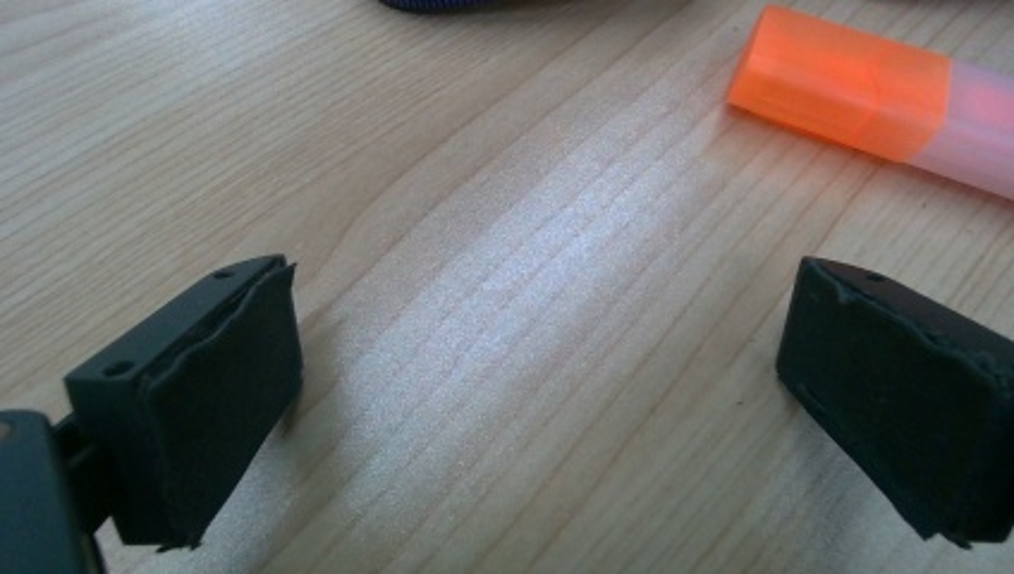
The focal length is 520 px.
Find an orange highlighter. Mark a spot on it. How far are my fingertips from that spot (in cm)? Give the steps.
Where the fingertips would meet: pixel (553, 296), depth ≈ 11.2 cm
Orange highlighter: pixel (857, 89), depth ≈ 10.7 cm
Forward = object depth - fingertip depth = 10.7 - 11.2 = -0.5 cm
Right of the fingertips ≈ 6.3 cm
Down from the fingertips ≈ -4.3 cm
Distance = sqrt(forward^2 + right^2 + down^2) = sqrt((-0.5)^2 + 6.3^2 + (-4.3)^2) = 7.6 cm
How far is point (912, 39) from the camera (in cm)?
13.4
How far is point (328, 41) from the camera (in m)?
0.131
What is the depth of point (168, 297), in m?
0.104
